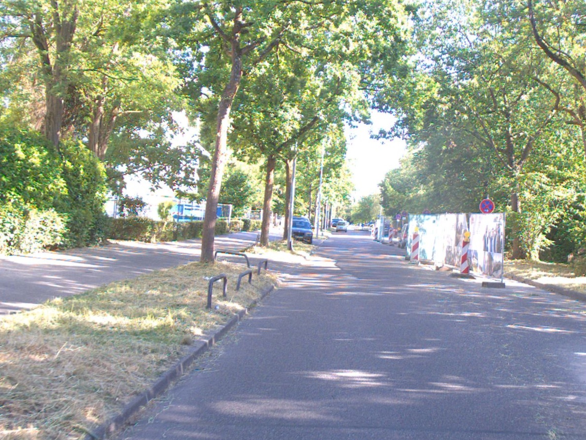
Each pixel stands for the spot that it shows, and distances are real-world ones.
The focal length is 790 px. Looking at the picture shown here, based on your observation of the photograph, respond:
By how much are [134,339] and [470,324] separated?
5799mm

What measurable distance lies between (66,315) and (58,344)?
8.54 feet

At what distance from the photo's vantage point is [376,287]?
18992 millimetres

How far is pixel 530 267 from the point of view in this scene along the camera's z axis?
95.8ft

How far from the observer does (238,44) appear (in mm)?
23572

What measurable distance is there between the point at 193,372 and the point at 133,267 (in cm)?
1189

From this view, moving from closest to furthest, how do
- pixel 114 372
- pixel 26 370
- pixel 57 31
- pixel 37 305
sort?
pixel 26 370
pixel 114 372
pixel 37 305
pixel 57 31

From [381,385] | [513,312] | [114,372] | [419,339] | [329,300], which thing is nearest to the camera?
[114,372]

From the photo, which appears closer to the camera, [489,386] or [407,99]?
[489,386]

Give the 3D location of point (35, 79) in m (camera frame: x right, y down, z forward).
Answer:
(-8.56, -4.44, 26.68)

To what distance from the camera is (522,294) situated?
19269 mm

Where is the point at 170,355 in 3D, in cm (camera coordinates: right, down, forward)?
(-121, 128, 792)

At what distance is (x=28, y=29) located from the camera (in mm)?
24596

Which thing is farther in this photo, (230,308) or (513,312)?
(513,312)

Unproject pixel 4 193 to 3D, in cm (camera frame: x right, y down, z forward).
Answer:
(-722, -62, 2018)

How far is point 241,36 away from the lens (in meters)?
19.2

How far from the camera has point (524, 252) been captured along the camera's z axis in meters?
35.3

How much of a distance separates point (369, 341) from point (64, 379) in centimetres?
494

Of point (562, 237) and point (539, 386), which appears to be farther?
point (562, 237)

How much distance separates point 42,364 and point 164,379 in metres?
1.09

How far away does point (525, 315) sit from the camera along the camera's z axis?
1416 centimetres

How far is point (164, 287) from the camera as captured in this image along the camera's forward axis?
13.8m

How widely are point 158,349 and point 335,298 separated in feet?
27.2
